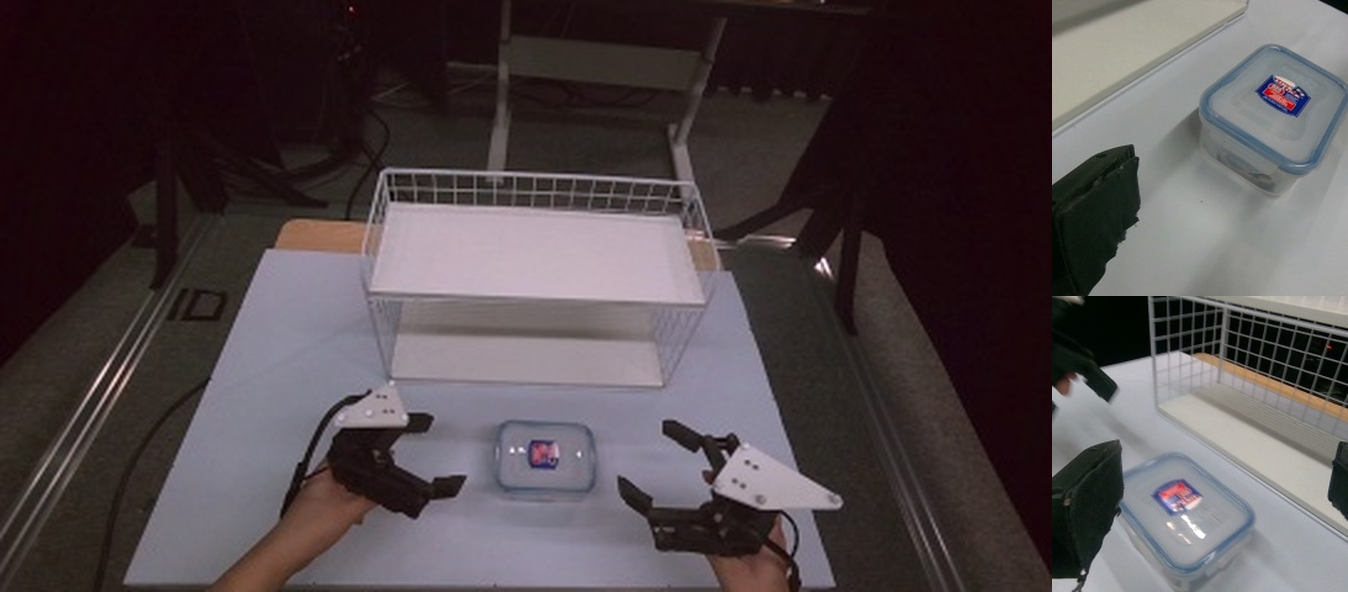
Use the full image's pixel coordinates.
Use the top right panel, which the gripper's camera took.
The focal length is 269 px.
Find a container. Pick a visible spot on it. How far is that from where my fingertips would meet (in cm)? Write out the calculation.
Where the fingertips would meet: at (1263, 166), depth ~ 11.4 cm
Container: at (1276, 116), depth ~ 18.9 cm
Forward = object depth - fingertip depth = 18.9 - 11.4 = 7.5 cm
Right of the fingertips ~ 1.5 cm
Down from the fingertips ~ -3.0 cm
Straight-line distance = sqrt(forward**2 + right**2 + down**2) = sqrt(7.5**2 + 1.5**2 + (-3.0)**2) = 8.2 cm
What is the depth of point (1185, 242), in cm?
17.3
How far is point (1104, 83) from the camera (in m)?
0.218
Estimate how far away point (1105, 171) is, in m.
0.073
